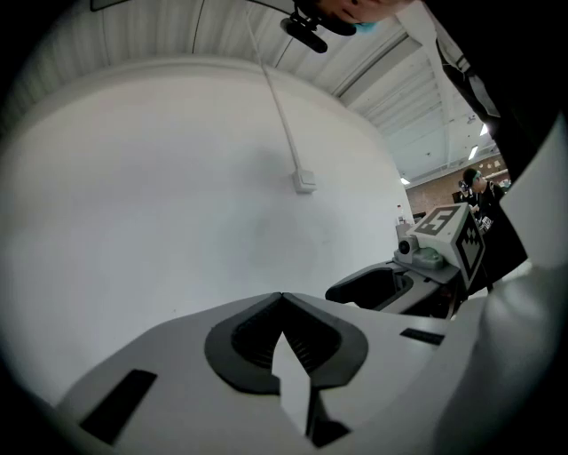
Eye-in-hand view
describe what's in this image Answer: A fisheye wrist view of a pale gripper in front of a white wall, with a second similar device carrying a black-and-white marker cube and a person in dark clothes in the background at right.
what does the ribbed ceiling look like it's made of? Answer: Corrugated metal, probably
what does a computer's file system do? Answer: It organizes how files are stored and found on a drive.
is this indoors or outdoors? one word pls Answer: Indoors
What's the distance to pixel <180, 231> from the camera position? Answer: 32.1 cm
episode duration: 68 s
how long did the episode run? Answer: 68 seconds
